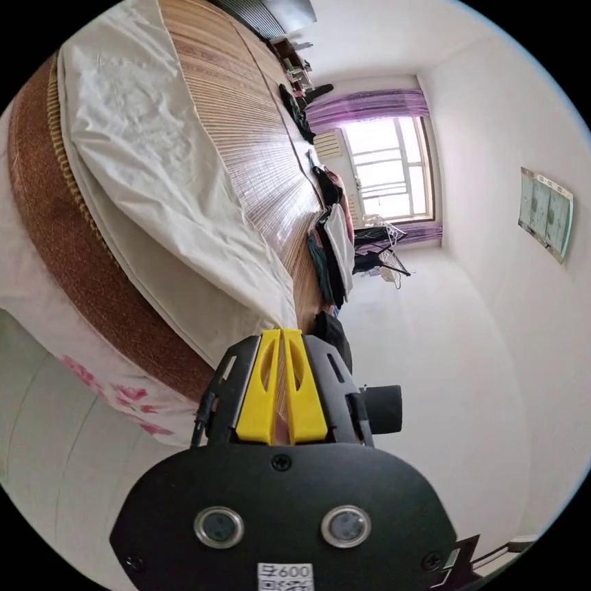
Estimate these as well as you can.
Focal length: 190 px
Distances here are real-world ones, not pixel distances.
The distance from pixel <418, 211> to pixel <234, 387> is sixteen feet.
Pixel <350, 450> and pixel <439, 233> sit about sixteen feet from each other.
Taking depth into account, pixel <412, 238> and pixel <242, 404> are fifteen feet apart.
Looking at pixel <418, 211> and pixel <350, 450>, what sits nearer the lens is pixel <350, 450>.
Pixel <412, 238> is at a depth of twelve feet.
In this photo, of pixel <234, 387> and pixel <411, 194>, the more distant one is pixel <411, 194>.
Checking pixel <242, 404> against pixel <439, 233>, the one with less depth is pixel <242, 404>.
